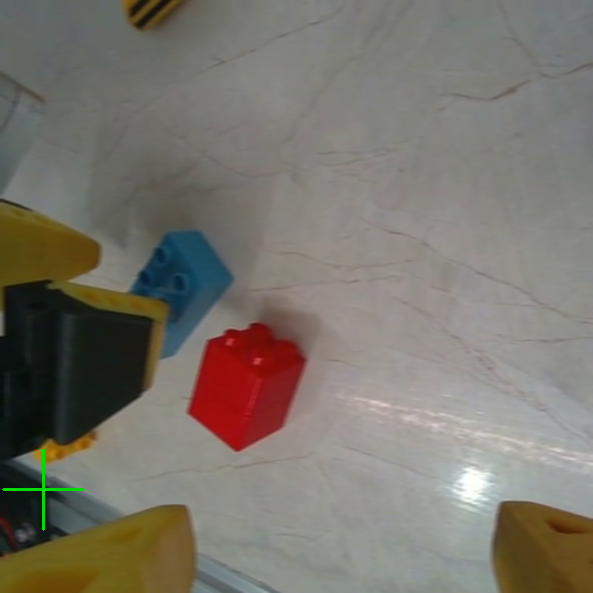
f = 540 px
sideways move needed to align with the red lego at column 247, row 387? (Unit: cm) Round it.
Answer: Left 4 cm
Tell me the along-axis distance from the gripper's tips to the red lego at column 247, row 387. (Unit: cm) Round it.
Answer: 12 cm
